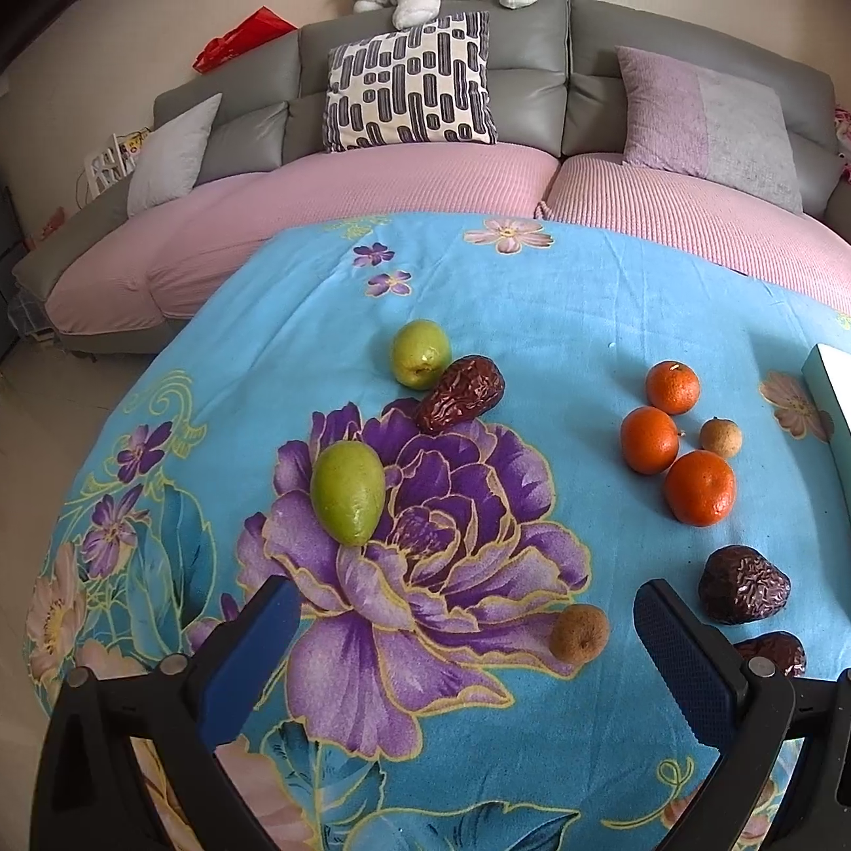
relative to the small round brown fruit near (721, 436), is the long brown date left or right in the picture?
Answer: Left
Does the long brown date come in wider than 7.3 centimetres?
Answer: No
